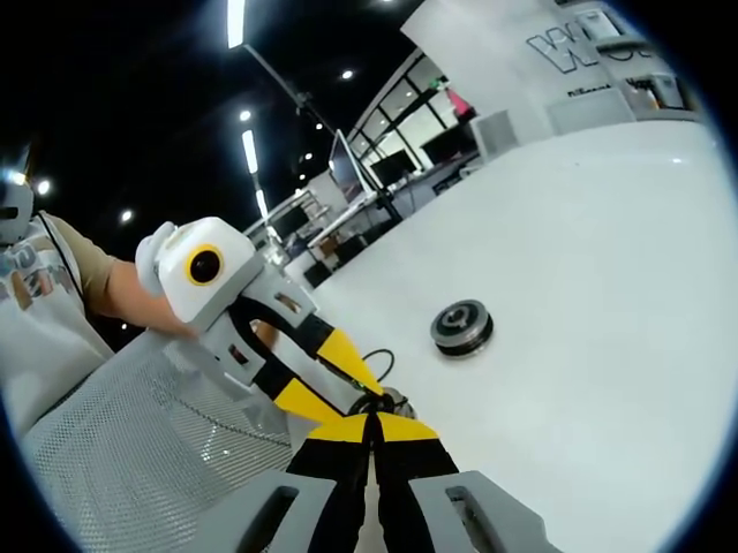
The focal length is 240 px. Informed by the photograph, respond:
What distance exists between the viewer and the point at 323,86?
7.352 feet

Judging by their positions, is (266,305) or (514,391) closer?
(514,391)

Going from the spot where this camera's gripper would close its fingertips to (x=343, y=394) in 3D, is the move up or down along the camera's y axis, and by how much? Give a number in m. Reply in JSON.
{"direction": "down", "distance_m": 0.025}

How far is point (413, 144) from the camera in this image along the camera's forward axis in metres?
3.282

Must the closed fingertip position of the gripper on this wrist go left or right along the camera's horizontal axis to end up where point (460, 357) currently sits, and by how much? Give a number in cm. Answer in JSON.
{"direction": "right", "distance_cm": 5.6}

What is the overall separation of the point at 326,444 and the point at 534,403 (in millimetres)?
99

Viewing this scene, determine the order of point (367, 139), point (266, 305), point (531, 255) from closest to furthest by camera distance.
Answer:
1. point (266, 305)
2. point (531, 255)
3. point (367, 139)

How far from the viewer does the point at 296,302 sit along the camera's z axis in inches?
6.14

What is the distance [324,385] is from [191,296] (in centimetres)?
15.7

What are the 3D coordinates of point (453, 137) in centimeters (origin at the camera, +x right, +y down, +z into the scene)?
(95.7, -182.0, 231.8)

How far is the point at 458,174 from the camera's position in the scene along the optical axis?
6.038ft

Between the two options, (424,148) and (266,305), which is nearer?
(266,305)

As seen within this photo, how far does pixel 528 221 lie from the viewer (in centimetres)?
24.3

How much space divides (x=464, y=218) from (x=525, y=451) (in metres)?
0.390

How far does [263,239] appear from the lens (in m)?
4.320

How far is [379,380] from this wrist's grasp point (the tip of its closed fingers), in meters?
0.057

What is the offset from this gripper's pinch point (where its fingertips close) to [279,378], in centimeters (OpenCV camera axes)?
(-6.2, -0.8, 1.3)

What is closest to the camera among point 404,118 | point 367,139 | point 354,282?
point 354,282

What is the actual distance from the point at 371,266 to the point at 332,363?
347mm

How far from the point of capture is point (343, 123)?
337.9 centimetres

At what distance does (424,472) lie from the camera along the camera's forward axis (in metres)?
0.060

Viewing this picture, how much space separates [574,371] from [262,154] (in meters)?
3.750

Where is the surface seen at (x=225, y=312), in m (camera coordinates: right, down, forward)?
(-0.091, 0.012, 0.132)

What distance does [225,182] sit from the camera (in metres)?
2.818

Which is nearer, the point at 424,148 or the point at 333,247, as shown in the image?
the point at 424,148

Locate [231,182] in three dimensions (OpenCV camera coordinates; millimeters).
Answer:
(-2096, -1647, 2927)

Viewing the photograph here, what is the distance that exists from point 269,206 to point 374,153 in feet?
7.511
